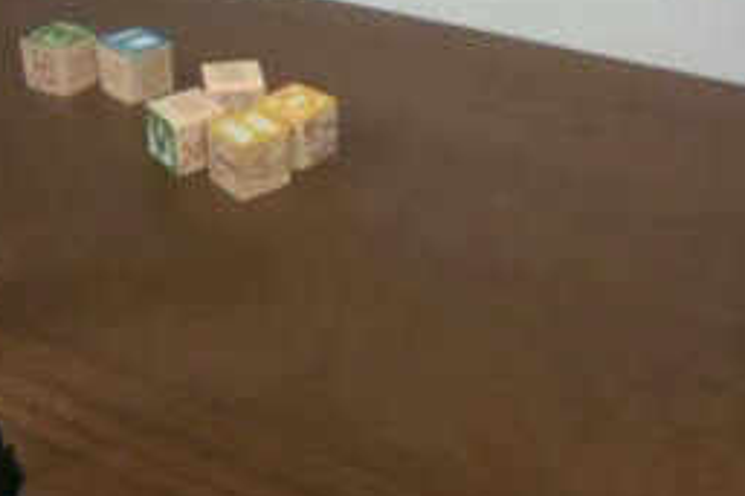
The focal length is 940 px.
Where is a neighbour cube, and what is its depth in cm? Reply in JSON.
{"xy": [181, 114], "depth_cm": 45.5}
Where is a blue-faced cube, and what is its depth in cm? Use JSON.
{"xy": [134, 47], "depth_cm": 51.5}
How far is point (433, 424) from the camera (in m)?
0.331
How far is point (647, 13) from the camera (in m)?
0.611
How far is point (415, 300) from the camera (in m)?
0.390
